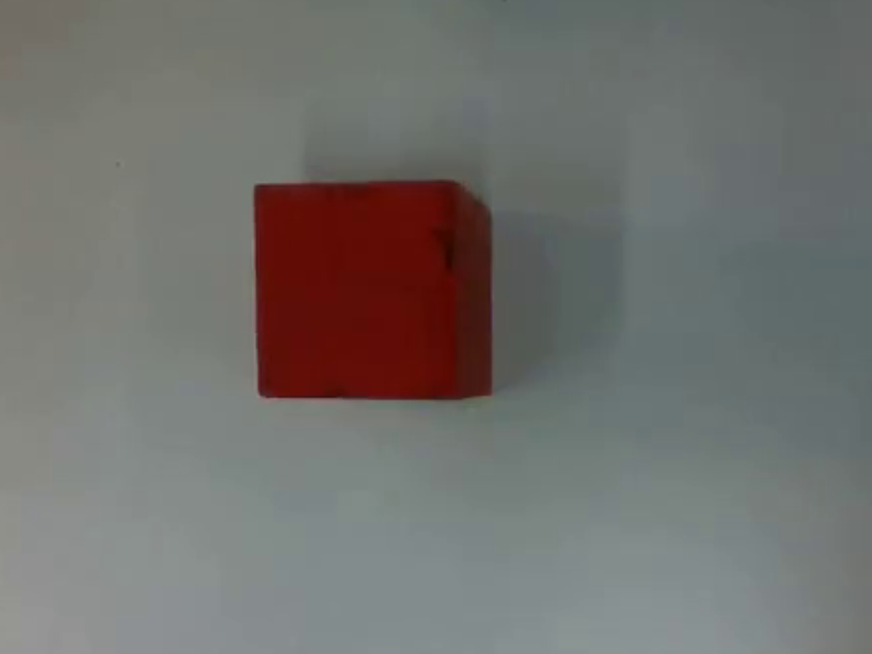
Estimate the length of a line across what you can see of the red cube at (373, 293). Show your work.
Real size ≈ 4.9 cm
Endpoints: (372, 183), (375, 399)
Apparent size = √((375 − 372)² + (399 − 183)²) = 216 px
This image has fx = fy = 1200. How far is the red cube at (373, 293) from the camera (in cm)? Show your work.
Distance from the camera = focal length × real size / apparent size = 1200 × 4.9 / 216 = 27.2 cm
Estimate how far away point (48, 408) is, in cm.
34.7
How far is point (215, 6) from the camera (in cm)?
33.1
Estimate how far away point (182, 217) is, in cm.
33.5
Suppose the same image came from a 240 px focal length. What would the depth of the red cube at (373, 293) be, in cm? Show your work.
Distance from the camera = focal length × real size / apparent size = 240 × 4.9 / 216 = 5.4 cm
